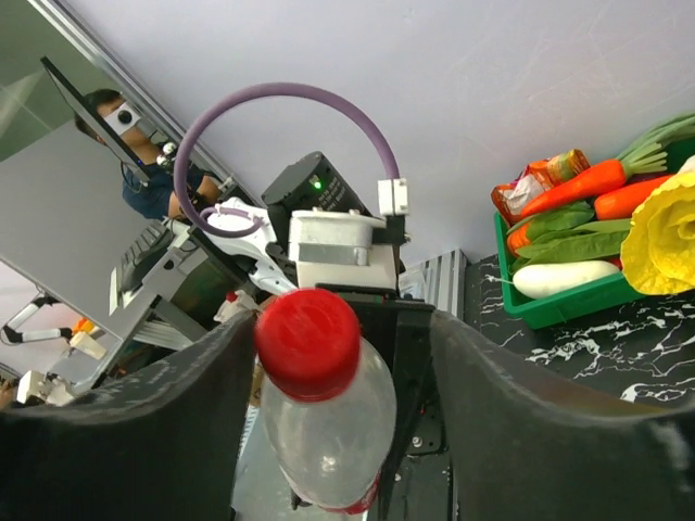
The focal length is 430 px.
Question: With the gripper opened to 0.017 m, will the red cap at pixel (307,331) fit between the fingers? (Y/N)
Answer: N.

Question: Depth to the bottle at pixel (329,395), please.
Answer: 0.130 m.

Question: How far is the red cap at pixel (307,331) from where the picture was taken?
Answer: 0.122 m.

